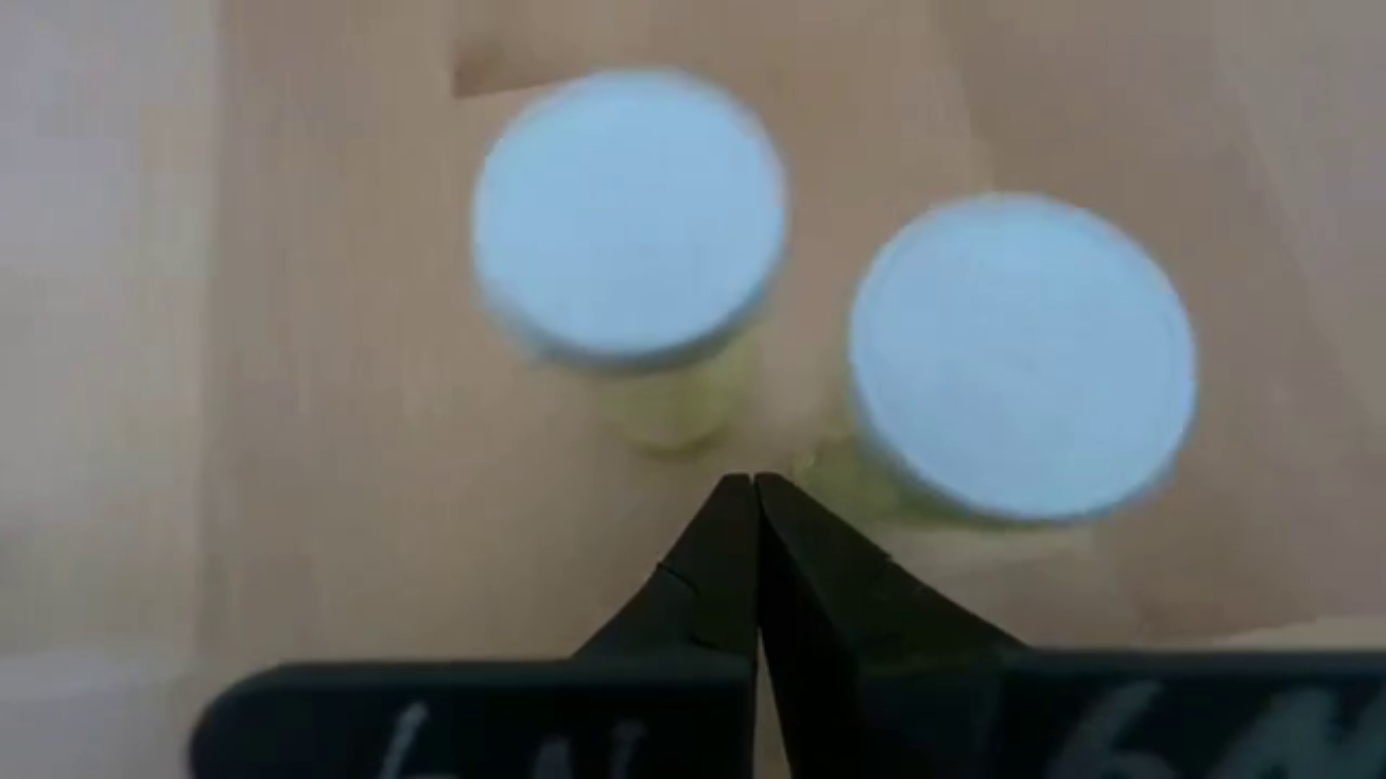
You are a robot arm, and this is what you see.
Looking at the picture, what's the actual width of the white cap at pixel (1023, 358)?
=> Around 0.026 m across.
